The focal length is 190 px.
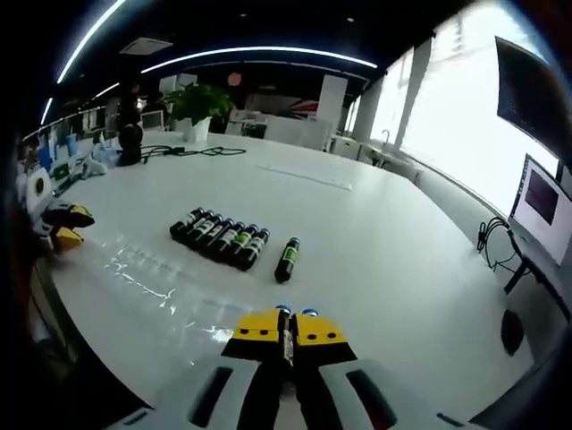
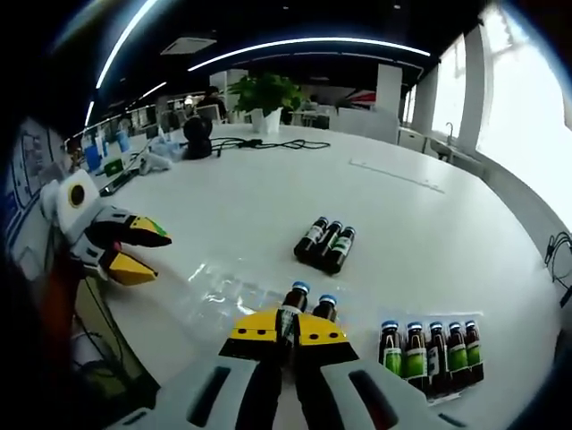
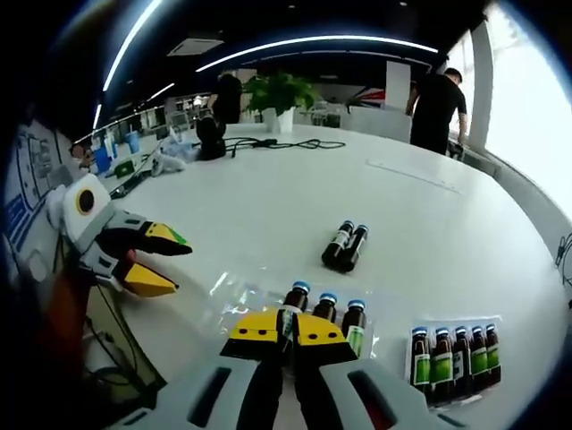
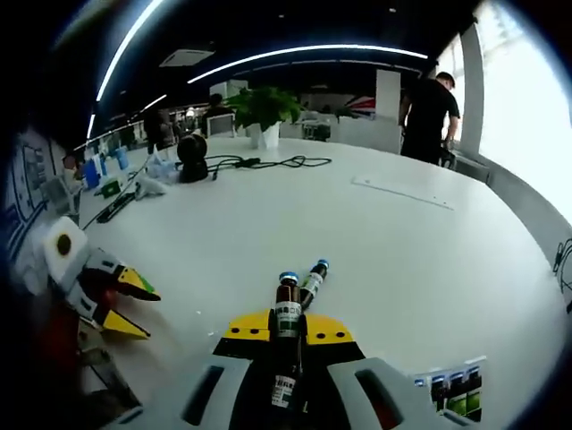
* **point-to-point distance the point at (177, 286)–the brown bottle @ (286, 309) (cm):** 17
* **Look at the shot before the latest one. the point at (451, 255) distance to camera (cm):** 19
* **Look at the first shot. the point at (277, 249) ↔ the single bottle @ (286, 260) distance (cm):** 4
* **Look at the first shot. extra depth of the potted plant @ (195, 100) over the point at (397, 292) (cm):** 45
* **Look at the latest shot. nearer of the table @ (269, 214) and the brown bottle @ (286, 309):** brown bottle
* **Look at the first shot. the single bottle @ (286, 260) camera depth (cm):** 21
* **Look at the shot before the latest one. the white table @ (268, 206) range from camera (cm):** 29
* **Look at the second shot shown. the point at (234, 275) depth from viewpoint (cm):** 18
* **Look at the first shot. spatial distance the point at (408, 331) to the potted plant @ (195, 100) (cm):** 104
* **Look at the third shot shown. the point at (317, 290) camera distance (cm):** 17
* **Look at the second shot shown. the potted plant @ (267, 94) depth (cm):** 69
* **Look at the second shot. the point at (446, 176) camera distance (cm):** 55
